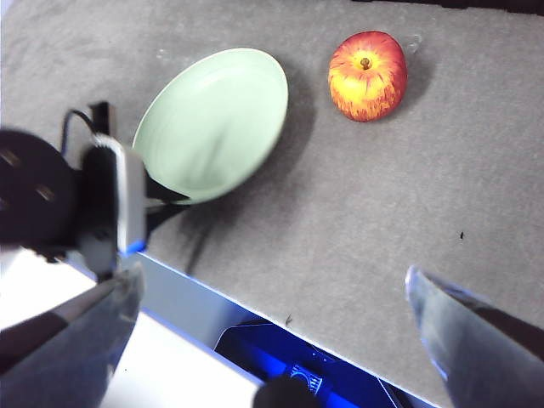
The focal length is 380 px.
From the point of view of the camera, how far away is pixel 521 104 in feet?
1.075

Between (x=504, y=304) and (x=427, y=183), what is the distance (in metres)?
0.111

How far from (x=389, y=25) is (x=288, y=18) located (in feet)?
0.409

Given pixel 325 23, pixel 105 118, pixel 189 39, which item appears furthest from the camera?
pixel 189 39

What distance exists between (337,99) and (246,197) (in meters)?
0.135

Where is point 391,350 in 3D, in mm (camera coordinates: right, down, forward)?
(88, 116, 301)

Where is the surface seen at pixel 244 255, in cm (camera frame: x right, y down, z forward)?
(-3.4, 5.2, 37.7)

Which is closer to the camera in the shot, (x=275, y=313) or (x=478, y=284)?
(x=478, y=284)

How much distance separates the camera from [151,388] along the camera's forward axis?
36.2cm

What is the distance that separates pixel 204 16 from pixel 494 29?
353 millimetres

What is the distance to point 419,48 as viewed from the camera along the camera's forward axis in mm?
382

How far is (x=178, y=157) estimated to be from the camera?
45.1 centimetres

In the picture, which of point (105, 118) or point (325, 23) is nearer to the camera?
point (105, 118)

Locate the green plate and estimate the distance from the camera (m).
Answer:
[213,119], 0.452 m

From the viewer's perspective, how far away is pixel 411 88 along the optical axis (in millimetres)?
370

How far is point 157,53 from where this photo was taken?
530 millimetres

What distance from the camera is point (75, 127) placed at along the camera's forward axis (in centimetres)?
54.0

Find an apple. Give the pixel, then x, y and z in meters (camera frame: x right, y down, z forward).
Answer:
[367, 76], at (0.074, -0.106, 0.320)

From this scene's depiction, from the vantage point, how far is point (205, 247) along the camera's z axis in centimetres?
39.6
